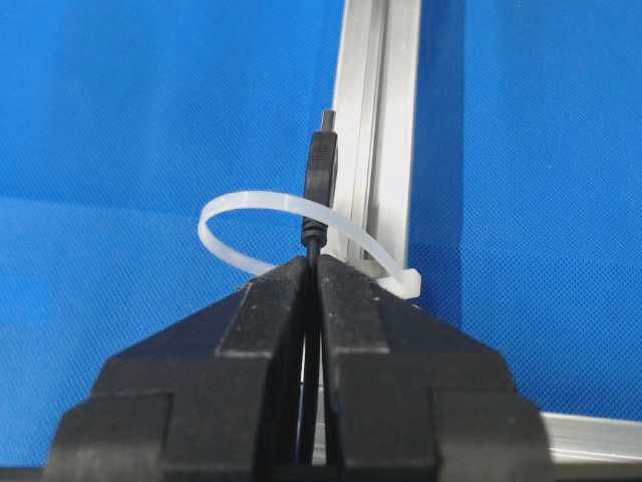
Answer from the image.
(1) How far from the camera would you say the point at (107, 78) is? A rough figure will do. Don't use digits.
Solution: two hundred seventy-two millimetres
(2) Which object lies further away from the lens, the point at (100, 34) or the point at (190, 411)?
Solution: the point at (100, 34)
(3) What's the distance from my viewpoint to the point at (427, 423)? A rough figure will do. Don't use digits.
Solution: sixty-nine millimetres
